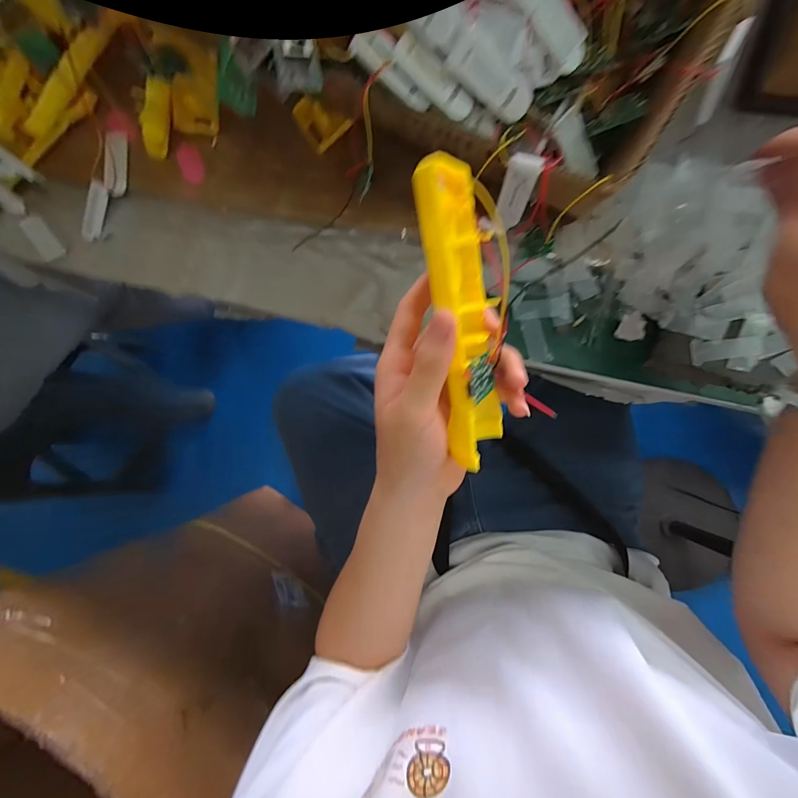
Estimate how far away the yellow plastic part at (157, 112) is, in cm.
33.0
